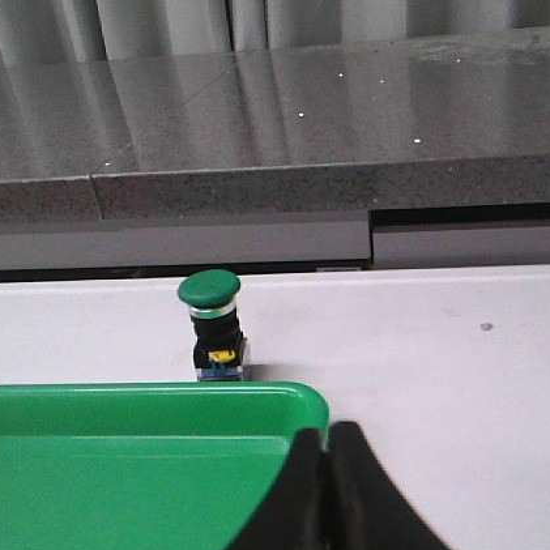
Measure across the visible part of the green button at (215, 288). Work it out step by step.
Real size ~ 3.6 cm
Edge pixels: (179, 288), (239, 288)
Apparent size = 239 - 179 = 60 px
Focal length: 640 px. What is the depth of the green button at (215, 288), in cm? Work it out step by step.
Depth = focal length * real size / apparent size = 640 * 3.6 / 60 = 38.4 cm
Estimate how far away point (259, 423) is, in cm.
38.1
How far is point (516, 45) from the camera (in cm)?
87.8
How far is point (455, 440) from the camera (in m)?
0.367
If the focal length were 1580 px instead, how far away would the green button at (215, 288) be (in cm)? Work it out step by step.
Depth = focal length * real size / apparent size = 1580 * 3.6 / 60 = 94.8 cm
